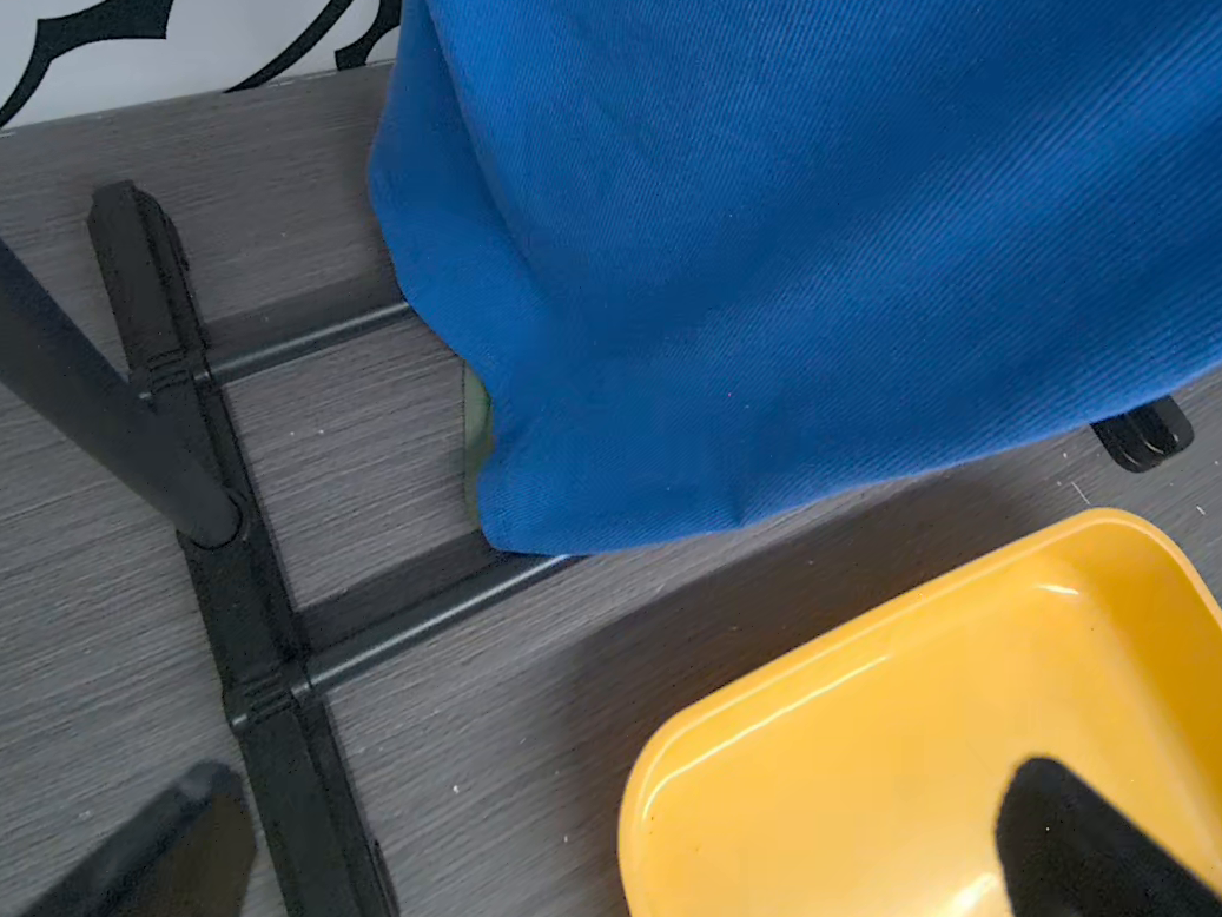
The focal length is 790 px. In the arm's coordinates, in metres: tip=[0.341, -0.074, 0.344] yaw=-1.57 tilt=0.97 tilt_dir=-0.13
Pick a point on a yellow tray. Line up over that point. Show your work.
Yellow tray: pixel (813, 885)
Where the gripper would land: (486, 808)
Error right in the picture ~ 0.163 m
Error up in the picture ~ -0.031 m
Picture right, in the arm's axes = (cos(yaw), sin(yaw)) = (cos(-1.57), sin(-1.57)) = (0.001, -1.000)
Picture up, in the arm's axes = (-sin(yaw), cos(yaw)) = (1.000, 0.001)
Move = error right * picture right + error up * picture up = 0.163 * (0.001, -1.000) + (-0.031) * (1.000, 0.001) = (-0.031, -0.163) m
Target = tip + move = (0.341, -0.074) + (-0.031, -0.163) = (0.310, -0.237) m
Length of the move = sqrt((-0.031)**2 + (-0.163)**2) = 0.166 m
Lined up before the move (within 0.02 m)? 0.166 >= 0.02, so no
